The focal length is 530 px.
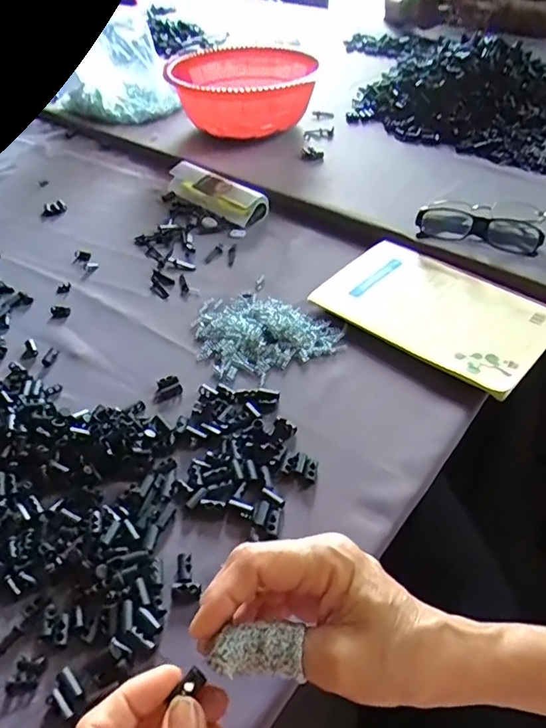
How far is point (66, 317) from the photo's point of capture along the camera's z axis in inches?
21.71

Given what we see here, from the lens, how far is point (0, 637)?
32.1 centimetres

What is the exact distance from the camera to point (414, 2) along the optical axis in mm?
1314

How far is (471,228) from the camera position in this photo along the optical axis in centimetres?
58.1

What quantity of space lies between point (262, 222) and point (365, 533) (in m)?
0.437

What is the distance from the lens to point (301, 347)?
497mm

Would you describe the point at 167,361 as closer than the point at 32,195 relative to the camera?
Yes

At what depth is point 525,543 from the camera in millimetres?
751

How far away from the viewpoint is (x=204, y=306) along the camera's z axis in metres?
0.553

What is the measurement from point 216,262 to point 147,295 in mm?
92

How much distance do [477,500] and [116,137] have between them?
2.703 feet

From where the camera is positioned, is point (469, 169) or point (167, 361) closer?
point (167, 361)

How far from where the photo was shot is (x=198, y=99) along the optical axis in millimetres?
795

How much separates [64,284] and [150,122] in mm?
465

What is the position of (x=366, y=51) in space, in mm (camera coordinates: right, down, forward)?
(209, -699, 1192)

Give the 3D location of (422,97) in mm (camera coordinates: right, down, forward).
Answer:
(236, -420, 842)

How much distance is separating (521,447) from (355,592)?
513mm

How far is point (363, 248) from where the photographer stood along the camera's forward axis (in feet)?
2.047

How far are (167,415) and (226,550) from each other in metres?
0.130

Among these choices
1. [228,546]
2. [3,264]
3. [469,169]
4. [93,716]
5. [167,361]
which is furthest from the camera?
[469,169]

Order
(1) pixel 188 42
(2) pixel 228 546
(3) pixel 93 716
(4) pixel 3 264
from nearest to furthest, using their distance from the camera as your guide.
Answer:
(3) pixel 93 716
(2) pixel 228 546
(4) pixel 3 264
(1) pixel 188 42

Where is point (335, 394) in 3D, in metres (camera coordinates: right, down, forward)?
(0.054, 0.026, 0.456)

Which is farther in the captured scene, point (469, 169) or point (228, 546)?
point (469, 169)
